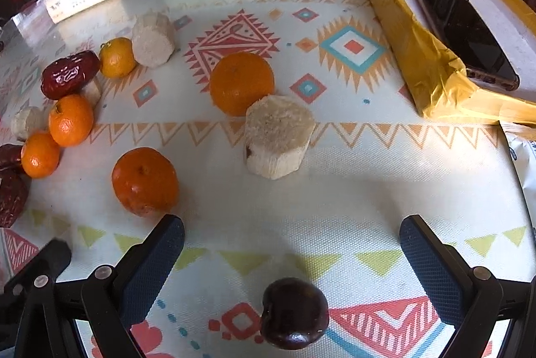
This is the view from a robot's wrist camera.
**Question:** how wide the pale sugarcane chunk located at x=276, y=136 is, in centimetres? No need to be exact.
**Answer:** around 3cm

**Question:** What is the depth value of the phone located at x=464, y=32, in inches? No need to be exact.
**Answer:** around 7in

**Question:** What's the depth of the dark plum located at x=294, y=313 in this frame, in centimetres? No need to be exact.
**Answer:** around 8cm

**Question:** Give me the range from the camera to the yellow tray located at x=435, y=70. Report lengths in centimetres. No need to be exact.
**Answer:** around 12cm

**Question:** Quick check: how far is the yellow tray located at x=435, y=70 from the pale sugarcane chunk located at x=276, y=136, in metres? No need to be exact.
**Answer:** around 0.09m

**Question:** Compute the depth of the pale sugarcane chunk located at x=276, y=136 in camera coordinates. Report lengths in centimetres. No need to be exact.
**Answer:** around 11cm

